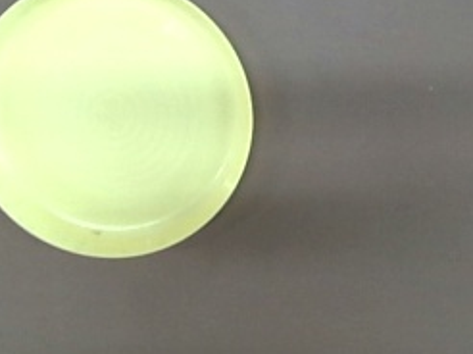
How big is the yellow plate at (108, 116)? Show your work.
True size ≈ 18.8 cm
Opposite edges: (4, 12), (211, 219)
Size in pixels = √((211 − 4)² + (219 − 12)²) = 293 px
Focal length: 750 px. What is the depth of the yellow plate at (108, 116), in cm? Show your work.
Distance = focal length × true size ÷ size in pixels = 750 × 18.8 ÷ 293 = 48.1 cm
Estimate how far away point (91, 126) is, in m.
0.494
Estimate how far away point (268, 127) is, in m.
0.494
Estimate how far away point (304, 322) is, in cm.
52.1
